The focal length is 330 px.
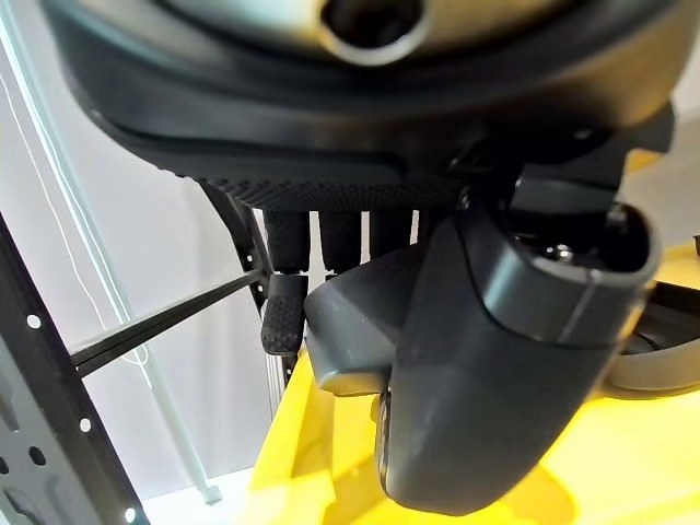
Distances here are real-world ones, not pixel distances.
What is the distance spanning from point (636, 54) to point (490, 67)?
18 millimetres

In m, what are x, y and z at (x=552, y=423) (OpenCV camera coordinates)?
(0.037, 0.029, 0.065)

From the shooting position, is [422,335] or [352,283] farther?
[352,283]

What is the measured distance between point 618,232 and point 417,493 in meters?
0.079

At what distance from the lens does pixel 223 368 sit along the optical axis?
3.229 ft

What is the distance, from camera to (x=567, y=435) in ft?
0.776

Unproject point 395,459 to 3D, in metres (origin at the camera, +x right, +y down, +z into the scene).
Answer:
(0.008, 0.048, 0.087)

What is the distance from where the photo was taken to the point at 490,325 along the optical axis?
0.057m

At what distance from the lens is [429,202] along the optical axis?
3.13 inches

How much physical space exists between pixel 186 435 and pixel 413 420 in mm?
1224

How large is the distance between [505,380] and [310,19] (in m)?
0.064

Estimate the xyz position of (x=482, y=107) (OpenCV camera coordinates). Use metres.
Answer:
(0.017, -0.024, 0.046)

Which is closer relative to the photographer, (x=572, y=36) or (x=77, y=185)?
(x=572, y=36)

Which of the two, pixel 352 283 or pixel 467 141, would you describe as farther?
pixel 352 283

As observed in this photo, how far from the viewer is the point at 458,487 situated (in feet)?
0.271

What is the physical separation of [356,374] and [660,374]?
0.285 metres

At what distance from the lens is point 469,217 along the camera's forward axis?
6.0 centimetres

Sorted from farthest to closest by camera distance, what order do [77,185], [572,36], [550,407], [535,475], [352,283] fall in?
1. [77,185]
2. [535,475]
3. [352,283]
4. [550,407]
5. [572,36]

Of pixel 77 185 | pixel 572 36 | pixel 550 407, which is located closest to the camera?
pixel 572 36

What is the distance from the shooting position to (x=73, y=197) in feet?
2.778

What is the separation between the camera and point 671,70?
45mm

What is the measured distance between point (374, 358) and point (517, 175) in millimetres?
61

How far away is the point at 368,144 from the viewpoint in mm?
55
